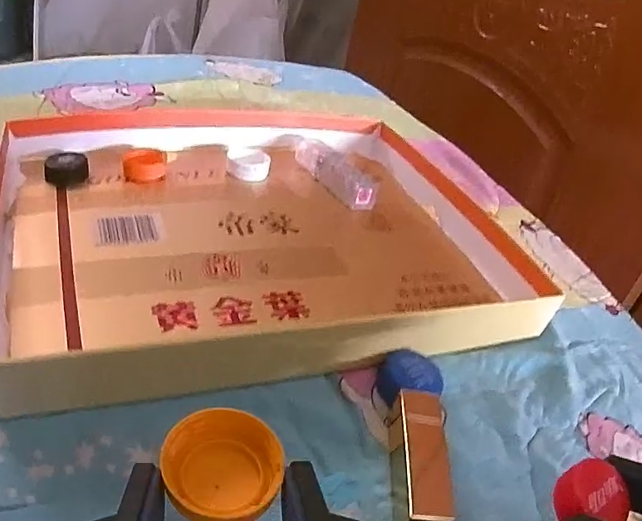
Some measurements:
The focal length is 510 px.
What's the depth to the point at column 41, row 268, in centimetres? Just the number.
22.5
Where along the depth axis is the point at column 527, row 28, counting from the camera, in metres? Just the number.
0.705
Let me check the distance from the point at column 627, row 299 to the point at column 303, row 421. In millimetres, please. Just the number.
603
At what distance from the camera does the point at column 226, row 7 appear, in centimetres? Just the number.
145.1
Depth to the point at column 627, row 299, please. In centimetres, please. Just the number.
61.5
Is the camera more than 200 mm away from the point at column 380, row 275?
yep
